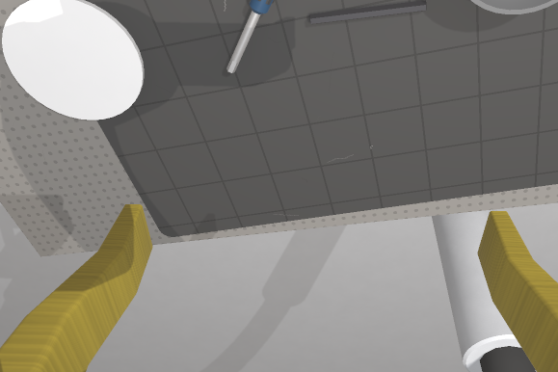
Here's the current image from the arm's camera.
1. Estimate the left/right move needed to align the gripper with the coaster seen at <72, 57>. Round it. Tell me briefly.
Roughly 18 cm left for the coaster.
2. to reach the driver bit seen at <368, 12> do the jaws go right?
Yes.
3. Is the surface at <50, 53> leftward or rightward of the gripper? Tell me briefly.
My answer: left.
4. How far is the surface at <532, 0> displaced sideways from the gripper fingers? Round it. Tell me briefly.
13 cm right to line up with the surface at <532, 0>.
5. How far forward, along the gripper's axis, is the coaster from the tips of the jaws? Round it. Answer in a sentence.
I'd say 22 cm.
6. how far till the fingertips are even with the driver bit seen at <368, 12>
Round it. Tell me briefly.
Roughly 22 cm.
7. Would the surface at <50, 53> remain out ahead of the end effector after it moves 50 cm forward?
No.
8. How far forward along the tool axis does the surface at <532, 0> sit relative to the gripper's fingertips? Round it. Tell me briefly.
Around 20 cm forward.
